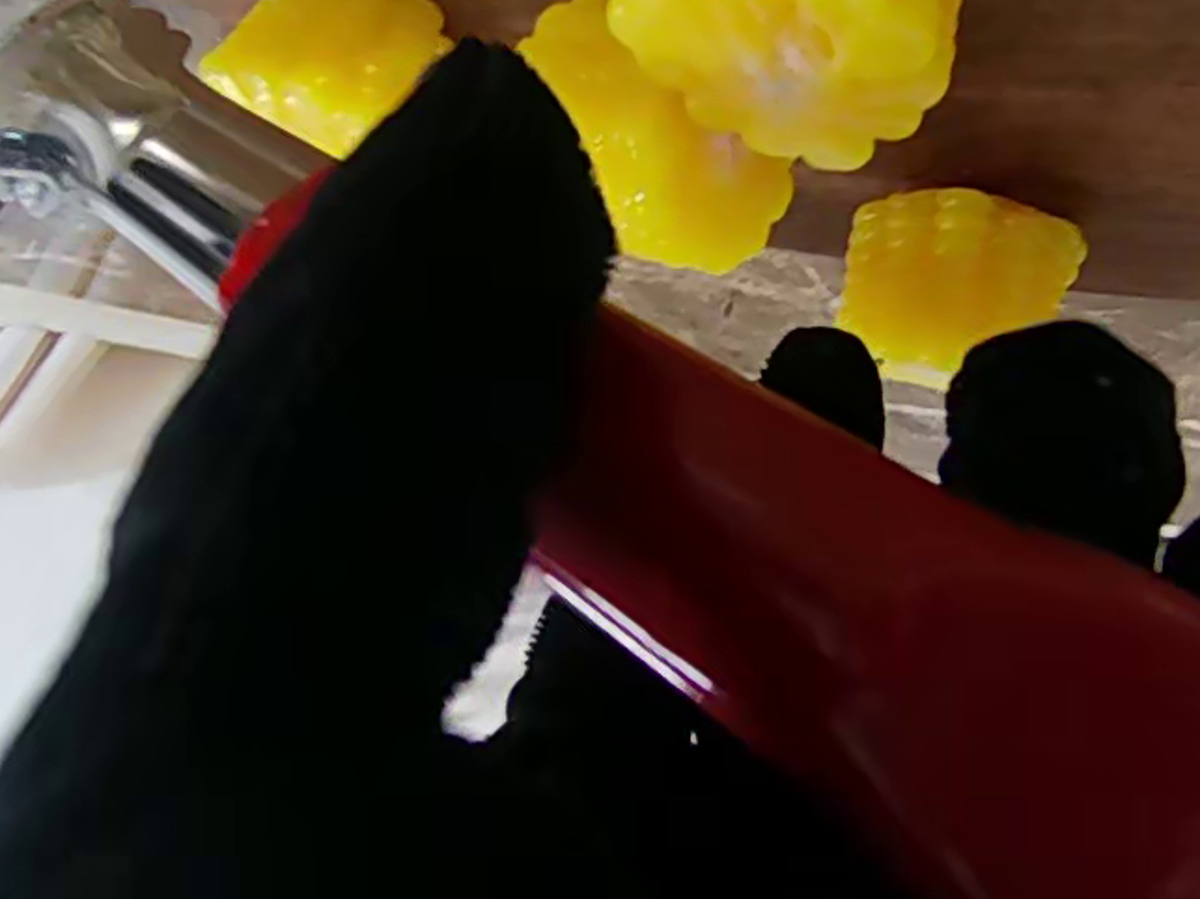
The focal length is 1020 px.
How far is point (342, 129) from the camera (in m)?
0.20
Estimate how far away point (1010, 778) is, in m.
0.08
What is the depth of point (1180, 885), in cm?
7.3
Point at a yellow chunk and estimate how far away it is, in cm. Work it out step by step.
Location: (697, 194)
Opposite edges: (524, 40), (755, 252)
Size in pixels = √((755 - 524)² + (252 - 40)²) = 314 px
Actual size ≈ 5.3 cm
Depth = focal length × actual size / size in pixels = 1020 × 5.3 / 314 = 17.2 cm
